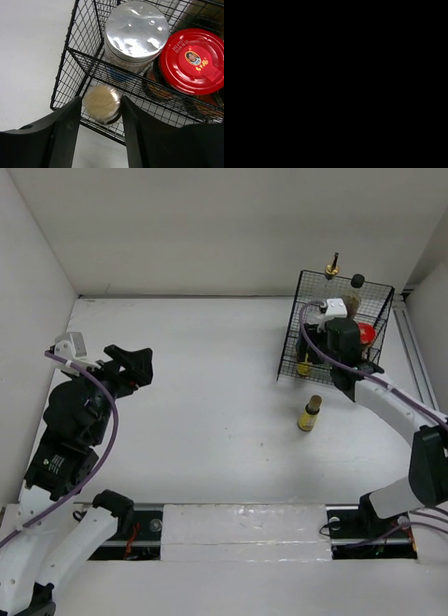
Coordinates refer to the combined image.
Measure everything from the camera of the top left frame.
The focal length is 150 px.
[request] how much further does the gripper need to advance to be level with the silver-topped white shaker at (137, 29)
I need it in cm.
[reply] 3.7 cm
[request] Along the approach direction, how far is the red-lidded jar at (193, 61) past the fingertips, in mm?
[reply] 18 mm
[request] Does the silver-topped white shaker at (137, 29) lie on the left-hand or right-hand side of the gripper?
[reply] Right
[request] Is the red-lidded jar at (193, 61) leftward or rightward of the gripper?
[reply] Right
